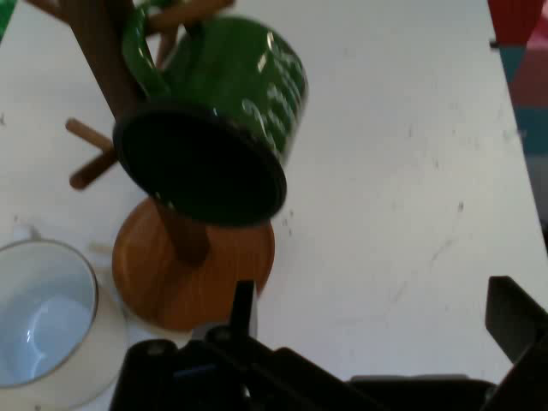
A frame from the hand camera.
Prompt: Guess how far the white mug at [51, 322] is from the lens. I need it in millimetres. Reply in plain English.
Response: From the viewpoint of this photo, the white mug at [51, 322] is 448 mm away.

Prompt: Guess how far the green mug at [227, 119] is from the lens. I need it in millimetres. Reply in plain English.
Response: From the viewpoint of this photo, the green mug at [227, 119] is 238 mm away.

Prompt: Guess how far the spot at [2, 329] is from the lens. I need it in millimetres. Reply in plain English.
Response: From the viewpoint of this photo, the spot at [2, 329] is 418 mm away.

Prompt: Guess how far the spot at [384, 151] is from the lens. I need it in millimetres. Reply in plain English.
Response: From the viewpoint of this photo, the spot at [384, 151] is 537 mm away.

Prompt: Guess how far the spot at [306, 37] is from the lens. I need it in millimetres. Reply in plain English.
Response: From the viewpoint of this photo, the spot at [306, 37] is 625 mm away.

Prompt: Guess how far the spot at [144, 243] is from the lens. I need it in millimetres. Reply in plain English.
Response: From the viewpoint of this photo, the spot at [144, 243] is 487 mm away.

